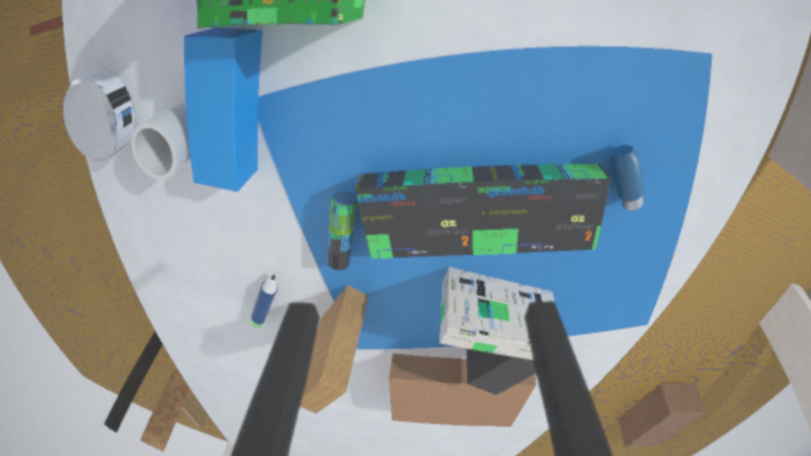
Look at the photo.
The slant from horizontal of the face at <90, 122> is 0 degrees.
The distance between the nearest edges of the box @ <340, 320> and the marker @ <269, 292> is 57mm.
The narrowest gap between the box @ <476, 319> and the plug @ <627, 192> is 115mm.
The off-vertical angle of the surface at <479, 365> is 0 degrees.
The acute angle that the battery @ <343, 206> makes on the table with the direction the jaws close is 77 degrees.
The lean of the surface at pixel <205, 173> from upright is 90 degrees.
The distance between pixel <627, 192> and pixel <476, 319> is 158mm.
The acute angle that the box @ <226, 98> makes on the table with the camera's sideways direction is 79 degrees.
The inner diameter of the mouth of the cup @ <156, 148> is 41mm.
